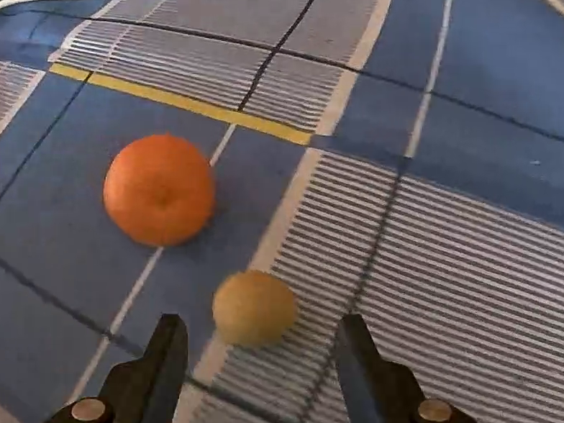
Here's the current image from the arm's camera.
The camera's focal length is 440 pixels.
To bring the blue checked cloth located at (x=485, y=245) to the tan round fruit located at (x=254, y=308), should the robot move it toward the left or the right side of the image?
left
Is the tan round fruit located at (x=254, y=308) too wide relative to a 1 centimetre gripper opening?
yep
